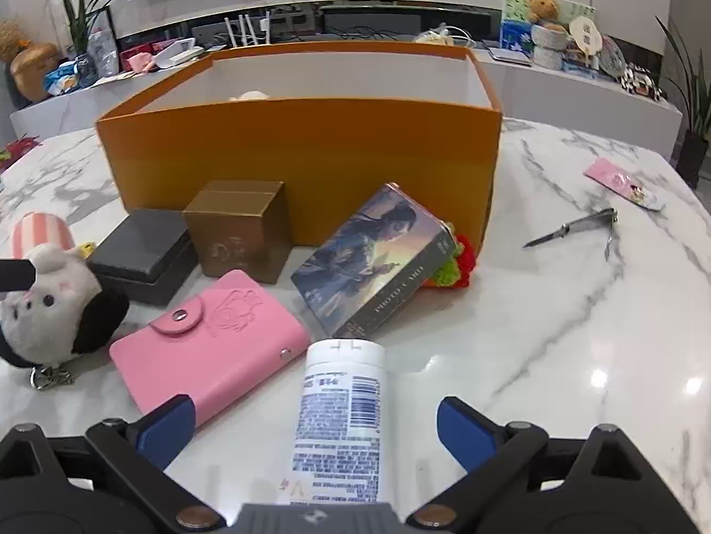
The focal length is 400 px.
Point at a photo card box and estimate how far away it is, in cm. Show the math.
Position in the image: (373, 259)
Edges: (315, 318), (428, 212)
Span in pixels = √((428 - 315)² + (318 - 212)²) = 155 px
Real span ≈ 8.7 cm
Distance = focal length · real span / span in pixels = 400 · 8.7 / 155 = 22.5 cm
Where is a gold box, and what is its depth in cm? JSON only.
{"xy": [239, 227], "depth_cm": 24.7}
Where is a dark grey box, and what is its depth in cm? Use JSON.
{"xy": [147, 259], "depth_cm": 25.9}
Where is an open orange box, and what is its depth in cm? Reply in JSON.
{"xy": [303, 157], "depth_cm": 24.7}
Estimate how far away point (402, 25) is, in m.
1.345
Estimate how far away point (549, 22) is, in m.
1.040
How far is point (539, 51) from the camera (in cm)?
111.3
